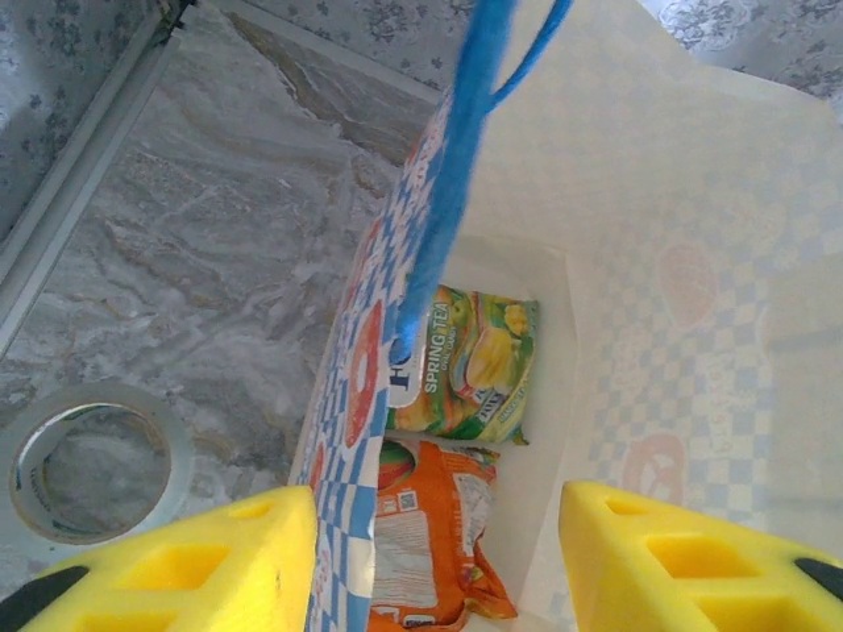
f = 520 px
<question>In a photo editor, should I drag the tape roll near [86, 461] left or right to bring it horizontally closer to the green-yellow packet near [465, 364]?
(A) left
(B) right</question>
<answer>B</answer>
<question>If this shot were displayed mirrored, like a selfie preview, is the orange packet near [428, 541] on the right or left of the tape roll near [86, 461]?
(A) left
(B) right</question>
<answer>A</answer>
